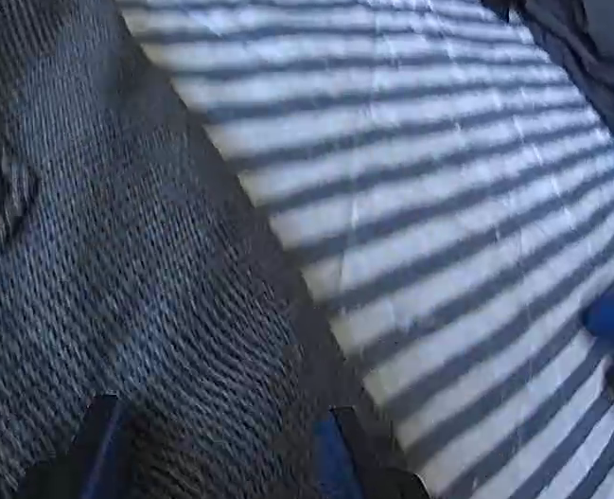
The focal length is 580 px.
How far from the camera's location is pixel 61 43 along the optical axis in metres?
0.16

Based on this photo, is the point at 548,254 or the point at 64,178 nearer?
the point at 64,178

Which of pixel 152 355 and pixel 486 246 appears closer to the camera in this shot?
pixel 152 355

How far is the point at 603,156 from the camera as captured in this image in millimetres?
447

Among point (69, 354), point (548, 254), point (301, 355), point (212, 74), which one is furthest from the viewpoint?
point (548, 254)

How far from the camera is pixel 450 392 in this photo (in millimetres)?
232

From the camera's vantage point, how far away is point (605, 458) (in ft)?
0.92

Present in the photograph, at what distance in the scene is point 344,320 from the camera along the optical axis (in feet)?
0.71

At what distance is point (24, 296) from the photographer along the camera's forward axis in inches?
5.06

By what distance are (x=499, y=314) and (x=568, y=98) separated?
0.928ft

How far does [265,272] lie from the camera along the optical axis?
0.580 ft

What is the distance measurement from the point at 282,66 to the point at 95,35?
0.11 metres

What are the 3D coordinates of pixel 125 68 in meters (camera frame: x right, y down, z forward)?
(-0.058, -0.060, 0.177)

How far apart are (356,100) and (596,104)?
31.1 centimetres

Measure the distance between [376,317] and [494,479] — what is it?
89mm

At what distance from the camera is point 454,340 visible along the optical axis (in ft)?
0.81

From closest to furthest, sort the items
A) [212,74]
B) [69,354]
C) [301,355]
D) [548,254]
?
[69,354], [301,355], [212,74], [548,254]

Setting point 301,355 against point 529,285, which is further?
point 529,285

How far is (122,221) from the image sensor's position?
151mm

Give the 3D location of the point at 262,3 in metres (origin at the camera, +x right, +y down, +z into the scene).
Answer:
(-0.020, -0.127, 0.281)

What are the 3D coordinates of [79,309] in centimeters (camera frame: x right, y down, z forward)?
(-5.6, 1.5, 13.6)

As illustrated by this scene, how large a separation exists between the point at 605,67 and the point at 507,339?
1.091 ft

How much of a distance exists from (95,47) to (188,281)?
0.274 feet
